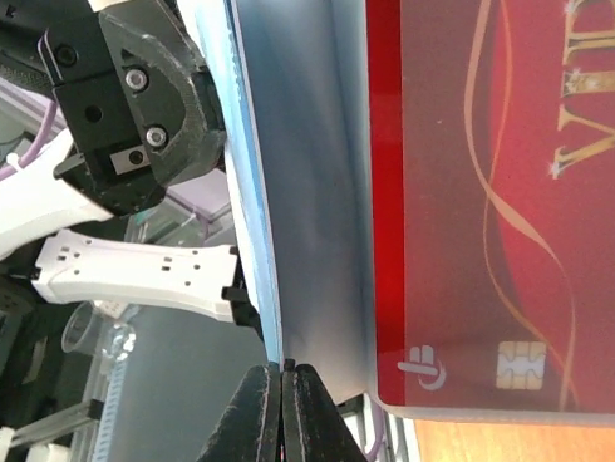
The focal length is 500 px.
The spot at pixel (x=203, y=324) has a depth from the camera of 73.0cm.
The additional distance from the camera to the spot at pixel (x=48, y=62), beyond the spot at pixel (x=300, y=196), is 7.8cm.
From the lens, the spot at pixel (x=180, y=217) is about 85.4cm away.
